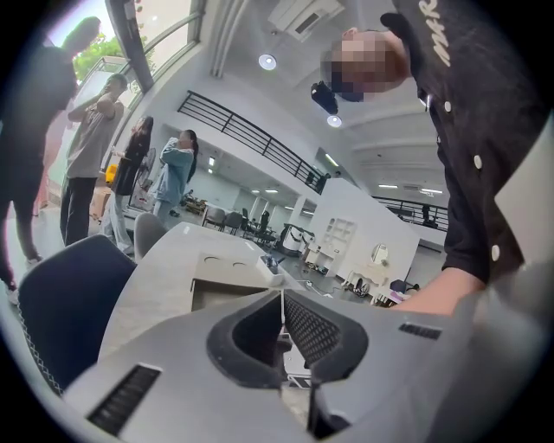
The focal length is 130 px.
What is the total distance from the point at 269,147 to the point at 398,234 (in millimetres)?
4971

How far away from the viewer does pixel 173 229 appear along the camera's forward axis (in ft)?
2.174

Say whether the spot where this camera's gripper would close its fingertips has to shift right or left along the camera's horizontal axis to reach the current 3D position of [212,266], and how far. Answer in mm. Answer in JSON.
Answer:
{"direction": "left", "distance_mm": 242}

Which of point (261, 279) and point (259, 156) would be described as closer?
point (261, 279)

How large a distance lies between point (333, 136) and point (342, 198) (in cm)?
334.8

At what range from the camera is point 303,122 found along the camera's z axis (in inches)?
182.16

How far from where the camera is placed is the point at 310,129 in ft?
15.928

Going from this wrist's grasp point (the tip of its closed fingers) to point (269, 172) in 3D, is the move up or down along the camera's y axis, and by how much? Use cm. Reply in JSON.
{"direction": "up", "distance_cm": 184.4}

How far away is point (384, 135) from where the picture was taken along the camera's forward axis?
13.560 feet

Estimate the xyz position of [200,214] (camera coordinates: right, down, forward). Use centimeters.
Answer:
(-415.0, -50.0, 610.7)

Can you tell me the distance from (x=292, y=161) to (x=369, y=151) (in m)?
4.284

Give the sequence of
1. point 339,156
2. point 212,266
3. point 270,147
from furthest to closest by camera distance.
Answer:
point 339,156 → point 270,147 → point 212,266

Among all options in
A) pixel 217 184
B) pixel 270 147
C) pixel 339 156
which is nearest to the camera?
pixel 270 147

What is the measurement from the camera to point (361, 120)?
4.045 meters

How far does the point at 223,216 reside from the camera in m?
3.099

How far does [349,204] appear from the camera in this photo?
4.405 metres

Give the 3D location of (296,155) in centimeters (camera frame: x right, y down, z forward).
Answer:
(61.5, -270.4, 477.0)

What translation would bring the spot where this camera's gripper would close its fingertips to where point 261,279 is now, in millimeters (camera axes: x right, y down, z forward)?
(-78, 156, 350)

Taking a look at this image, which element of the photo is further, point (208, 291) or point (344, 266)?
point (344, 266)

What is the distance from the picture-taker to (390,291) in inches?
41.28

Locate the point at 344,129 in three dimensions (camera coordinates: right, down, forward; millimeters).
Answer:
(2978, -4407, 4934)

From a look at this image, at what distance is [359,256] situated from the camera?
3629 millimetres

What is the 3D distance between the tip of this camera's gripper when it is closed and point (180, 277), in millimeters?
417

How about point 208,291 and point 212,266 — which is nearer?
point 208,291

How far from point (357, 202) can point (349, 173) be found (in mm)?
3489

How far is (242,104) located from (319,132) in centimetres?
346.5

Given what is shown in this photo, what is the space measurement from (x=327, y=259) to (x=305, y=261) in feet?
2.460
